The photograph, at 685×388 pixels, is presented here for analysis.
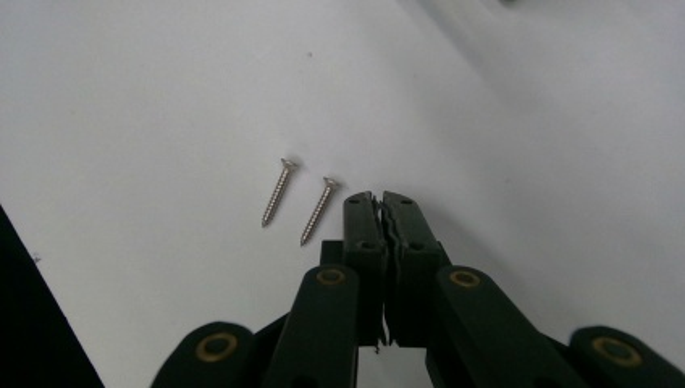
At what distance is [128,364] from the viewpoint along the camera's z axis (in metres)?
0.123

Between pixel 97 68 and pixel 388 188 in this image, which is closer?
pixel 388 188

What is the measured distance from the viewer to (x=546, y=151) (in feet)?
0.354

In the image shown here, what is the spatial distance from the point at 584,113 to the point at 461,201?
46 mm

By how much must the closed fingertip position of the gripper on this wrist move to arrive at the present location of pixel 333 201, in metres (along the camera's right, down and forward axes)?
(-0.011, -0.006, 0.004)

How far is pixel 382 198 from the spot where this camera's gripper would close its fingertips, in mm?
8

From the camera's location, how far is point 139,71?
0.133 meters

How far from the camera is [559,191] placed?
0.106 m

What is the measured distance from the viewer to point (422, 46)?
117 millimetres

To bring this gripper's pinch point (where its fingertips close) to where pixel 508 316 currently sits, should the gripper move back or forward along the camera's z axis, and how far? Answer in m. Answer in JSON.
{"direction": "back", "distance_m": 0.056}

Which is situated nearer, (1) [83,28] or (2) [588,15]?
(2) [588,15]

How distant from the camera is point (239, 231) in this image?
121mm

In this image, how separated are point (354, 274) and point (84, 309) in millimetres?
117

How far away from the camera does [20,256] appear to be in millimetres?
136

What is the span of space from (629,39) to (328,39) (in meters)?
0.095

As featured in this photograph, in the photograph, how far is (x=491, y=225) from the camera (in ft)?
0.355

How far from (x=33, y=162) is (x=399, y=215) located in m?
0.147

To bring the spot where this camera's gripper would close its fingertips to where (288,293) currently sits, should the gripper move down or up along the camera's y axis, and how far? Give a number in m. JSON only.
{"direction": "down", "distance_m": 0.024}

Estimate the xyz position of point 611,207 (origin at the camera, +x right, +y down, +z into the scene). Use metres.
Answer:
(0.081, 0.004, 0.103)

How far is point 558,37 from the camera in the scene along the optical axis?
11.1 cm

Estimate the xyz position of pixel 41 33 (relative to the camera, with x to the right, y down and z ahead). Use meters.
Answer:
(-0.122, -0.066, 0.142)

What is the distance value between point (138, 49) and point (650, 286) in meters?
0.189

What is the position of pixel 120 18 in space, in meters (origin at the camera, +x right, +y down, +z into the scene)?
(-0.087, -0.069, 0.137)

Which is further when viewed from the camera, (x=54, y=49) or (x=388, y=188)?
(x=54, y=49)

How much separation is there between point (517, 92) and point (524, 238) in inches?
1.81
